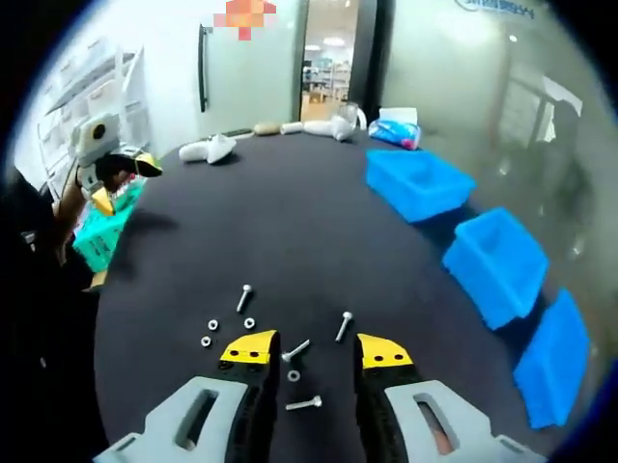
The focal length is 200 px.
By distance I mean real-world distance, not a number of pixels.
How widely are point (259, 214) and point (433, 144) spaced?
0.503 meters

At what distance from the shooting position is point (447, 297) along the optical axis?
0.173m

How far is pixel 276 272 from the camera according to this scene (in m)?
0.185

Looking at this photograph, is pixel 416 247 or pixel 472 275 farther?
pixel 416 247

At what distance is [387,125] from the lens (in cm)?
46.9

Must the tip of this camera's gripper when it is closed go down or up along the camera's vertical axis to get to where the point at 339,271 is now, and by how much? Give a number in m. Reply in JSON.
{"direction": "up", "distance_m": 0.023}

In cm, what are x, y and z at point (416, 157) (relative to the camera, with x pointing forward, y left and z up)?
(32.2, -17.7, 14.6)

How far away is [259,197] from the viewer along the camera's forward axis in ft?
0.875

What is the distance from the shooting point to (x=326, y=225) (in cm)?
23.6

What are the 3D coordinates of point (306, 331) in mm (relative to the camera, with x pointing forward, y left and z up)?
(148, 10, -73)

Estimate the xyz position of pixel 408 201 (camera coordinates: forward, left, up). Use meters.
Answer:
(0.240, -0.114, 0.047)

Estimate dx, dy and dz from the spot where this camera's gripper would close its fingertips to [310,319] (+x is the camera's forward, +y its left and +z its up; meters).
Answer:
(0.028, 0.018, -0.011)

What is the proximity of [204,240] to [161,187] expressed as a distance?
0.202m

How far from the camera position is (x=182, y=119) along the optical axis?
3.665 feet

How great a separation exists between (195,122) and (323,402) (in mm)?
1763

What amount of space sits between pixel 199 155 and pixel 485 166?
0.620m

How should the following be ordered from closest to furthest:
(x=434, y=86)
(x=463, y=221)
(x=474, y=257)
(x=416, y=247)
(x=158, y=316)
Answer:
(x=158, y=316) < (x=474, y=257) < (x=416, y=247) < (x=463, y=221) < (x=434, y=86)

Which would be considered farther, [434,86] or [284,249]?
[434,86]

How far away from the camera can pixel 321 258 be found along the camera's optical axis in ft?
0.659

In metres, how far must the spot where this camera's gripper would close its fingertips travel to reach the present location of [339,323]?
0.030

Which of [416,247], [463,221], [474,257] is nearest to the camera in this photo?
[474,257]

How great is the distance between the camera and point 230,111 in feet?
4.042

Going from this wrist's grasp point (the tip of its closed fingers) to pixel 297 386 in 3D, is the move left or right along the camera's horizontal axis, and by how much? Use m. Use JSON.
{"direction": "left", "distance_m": 0.026}

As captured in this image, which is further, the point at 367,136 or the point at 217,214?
the point at 367,136

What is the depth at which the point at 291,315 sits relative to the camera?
15.6 cm

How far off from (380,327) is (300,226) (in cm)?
13.8

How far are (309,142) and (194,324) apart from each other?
0.419m
